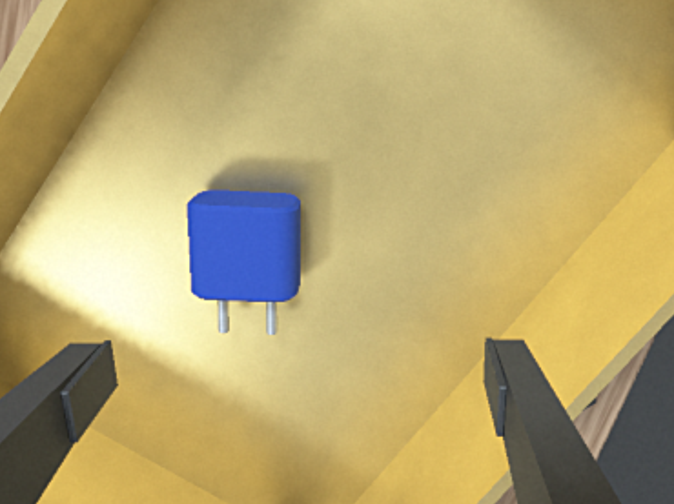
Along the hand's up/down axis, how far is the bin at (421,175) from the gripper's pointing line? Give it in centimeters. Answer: 1.2cm up
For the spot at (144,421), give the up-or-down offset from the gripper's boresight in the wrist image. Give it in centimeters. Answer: 9.6cm down
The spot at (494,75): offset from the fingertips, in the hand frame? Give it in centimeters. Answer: 6.0cm right, 5.1cm up and 12.3cm forward
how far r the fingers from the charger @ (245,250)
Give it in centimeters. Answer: 10.4cm
